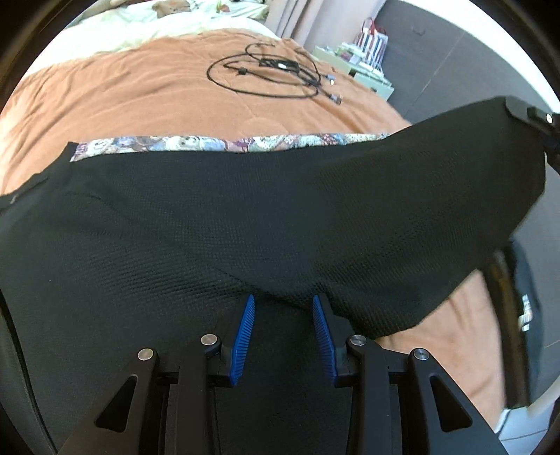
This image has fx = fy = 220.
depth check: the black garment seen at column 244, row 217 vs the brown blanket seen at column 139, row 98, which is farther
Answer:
The brown blanket
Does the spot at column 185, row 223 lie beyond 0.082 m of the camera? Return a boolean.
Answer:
True
